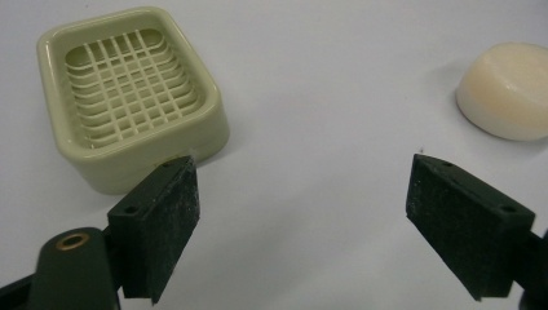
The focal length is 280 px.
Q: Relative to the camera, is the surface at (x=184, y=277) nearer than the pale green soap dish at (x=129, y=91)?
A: Yes.
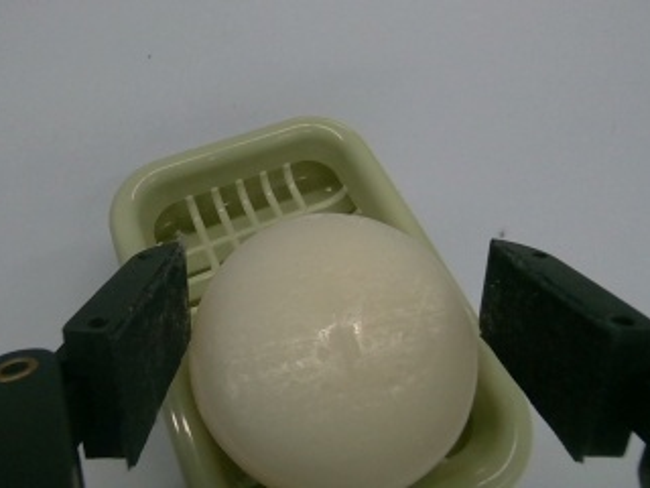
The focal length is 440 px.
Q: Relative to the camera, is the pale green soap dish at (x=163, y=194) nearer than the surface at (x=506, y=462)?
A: No.
